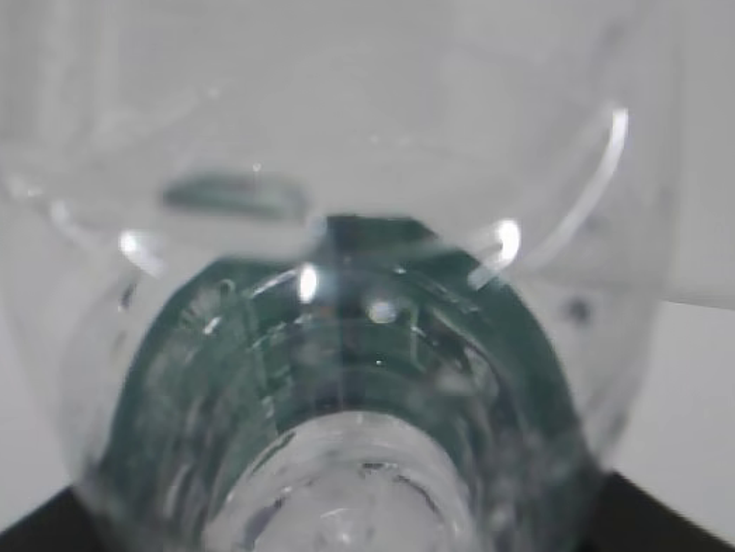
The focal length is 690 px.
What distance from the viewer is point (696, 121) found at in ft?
1.498

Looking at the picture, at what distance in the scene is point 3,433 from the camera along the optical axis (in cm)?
34.1

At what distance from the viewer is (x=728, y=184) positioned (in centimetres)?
48.0

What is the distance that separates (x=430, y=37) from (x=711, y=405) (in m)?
0.270

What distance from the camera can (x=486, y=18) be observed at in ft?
1.432

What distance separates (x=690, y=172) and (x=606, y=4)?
0.131 meters

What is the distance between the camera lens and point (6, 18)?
1.472ft

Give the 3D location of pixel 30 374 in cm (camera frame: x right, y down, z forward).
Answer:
(-18.5, 5.4, 37.7)

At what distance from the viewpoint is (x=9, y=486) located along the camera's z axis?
1.037ft

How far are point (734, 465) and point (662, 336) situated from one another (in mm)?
110

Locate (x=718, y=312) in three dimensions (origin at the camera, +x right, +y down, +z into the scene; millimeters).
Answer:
(248, 26, 499)

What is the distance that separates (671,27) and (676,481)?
0.265 metres

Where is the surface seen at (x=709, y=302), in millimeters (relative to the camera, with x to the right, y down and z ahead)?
(256, 20, 531)

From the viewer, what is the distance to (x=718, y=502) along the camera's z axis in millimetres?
355

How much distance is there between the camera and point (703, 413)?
409 millimetres

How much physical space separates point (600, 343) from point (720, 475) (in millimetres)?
111

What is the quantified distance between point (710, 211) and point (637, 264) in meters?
0.060

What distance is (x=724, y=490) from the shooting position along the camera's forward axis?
14.22 inches
